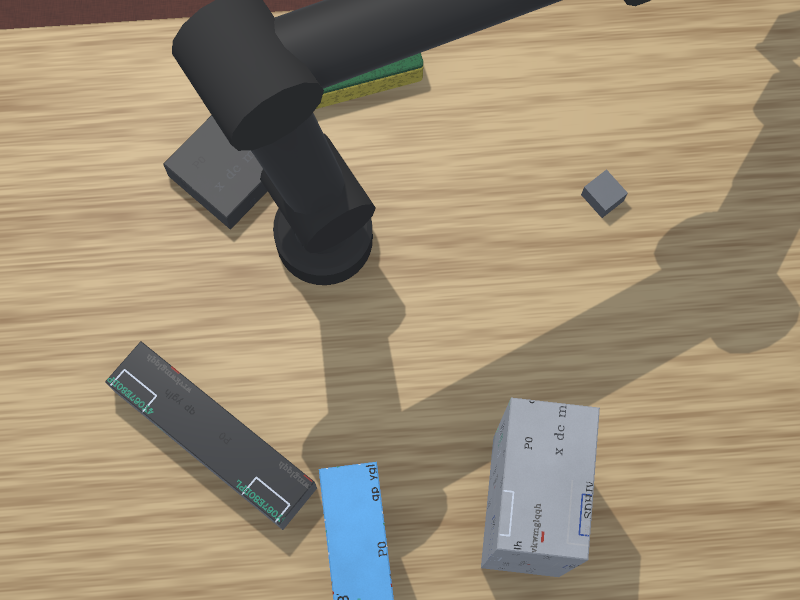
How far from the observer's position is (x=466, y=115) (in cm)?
110.7

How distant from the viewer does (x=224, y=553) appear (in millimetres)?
1010

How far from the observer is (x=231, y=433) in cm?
99.7

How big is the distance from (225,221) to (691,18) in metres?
0.427

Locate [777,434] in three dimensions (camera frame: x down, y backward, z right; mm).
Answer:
(104, -1038, 291)

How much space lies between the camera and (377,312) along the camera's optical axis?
106.2 cm

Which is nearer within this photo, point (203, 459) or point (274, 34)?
point (274, 34)

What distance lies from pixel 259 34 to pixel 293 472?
1.256ft

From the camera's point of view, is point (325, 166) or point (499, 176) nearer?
point (325, 166)

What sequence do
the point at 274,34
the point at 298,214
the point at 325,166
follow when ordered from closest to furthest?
the point at 274,34 → the point at 325,166 → the point at 298,214

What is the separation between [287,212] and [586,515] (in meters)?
0.298

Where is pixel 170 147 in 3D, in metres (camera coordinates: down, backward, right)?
(-0.124, -1.098, -0.187)

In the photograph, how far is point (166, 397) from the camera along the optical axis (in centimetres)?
100.4

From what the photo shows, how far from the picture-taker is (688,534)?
3.336 feet

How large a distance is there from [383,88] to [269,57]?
15.78 inches

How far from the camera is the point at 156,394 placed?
1.004m

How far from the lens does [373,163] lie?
109.5 cm
